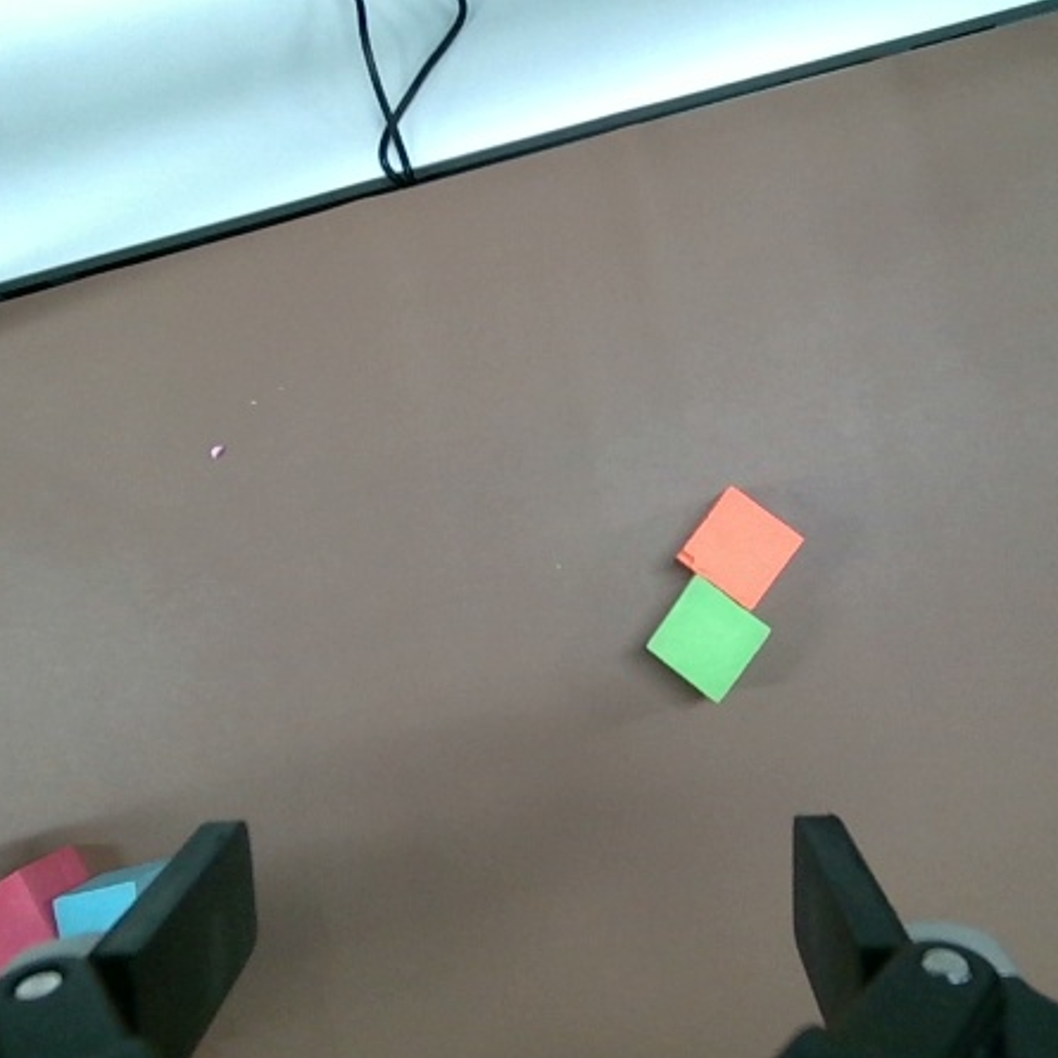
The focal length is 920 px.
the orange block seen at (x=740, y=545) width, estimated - 5.8 centimeters.
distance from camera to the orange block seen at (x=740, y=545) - 59.4 centimeters.
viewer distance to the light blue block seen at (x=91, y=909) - 58.4 centimeters.
